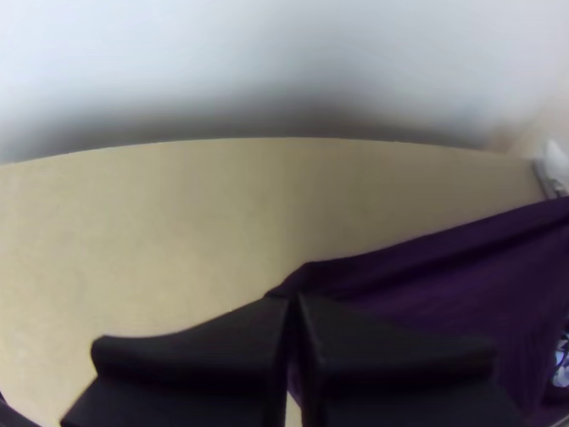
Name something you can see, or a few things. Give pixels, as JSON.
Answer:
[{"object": "t-shirt", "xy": [449, 283]}]

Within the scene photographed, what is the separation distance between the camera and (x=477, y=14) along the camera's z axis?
370mm

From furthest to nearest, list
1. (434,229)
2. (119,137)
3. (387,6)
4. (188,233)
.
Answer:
1. (119,137)
2. (387,6)
3. (434,229)
4. (188,233)

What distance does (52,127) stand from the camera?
335mm

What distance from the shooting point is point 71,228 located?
0.154 m

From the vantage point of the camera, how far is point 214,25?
0.318 meters

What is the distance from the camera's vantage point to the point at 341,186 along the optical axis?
0.800ft

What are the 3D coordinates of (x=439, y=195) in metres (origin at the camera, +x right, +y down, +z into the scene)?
(0.168, -0.020, 0.286)

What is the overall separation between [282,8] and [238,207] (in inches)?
11.78

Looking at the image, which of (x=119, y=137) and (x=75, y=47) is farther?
(x=119, y=137)

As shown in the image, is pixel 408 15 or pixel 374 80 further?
pixel 374 80

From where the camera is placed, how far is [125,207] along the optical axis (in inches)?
6.90

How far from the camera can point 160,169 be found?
20.0 centimetres

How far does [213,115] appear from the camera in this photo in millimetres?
444

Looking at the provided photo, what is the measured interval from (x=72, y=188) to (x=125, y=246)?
6.7 cm

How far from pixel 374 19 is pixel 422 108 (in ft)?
0.919

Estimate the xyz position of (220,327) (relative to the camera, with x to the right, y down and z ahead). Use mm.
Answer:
(-14, 25, 61)

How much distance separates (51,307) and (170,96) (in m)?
0.350
